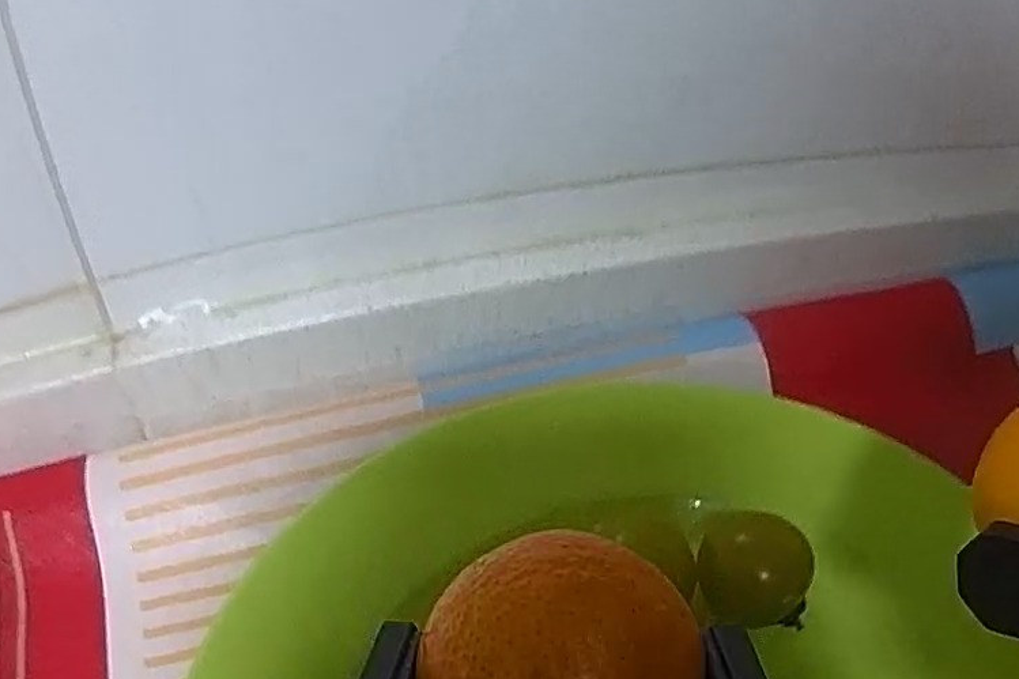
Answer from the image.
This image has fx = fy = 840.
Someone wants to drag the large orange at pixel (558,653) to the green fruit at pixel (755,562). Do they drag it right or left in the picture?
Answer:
right
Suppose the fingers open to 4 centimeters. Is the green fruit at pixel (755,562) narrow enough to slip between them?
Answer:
yes
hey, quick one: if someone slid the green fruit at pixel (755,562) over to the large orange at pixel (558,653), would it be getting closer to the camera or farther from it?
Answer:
closer
